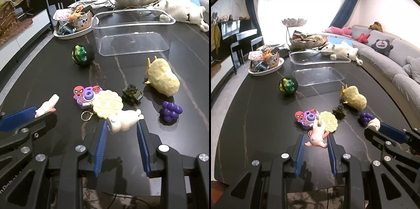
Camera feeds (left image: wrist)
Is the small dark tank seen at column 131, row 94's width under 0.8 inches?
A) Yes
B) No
B) No
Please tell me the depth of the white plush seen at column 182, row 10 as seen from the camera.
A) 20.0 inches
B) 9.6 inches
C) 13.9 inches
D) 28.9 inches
A) 20.0 inches
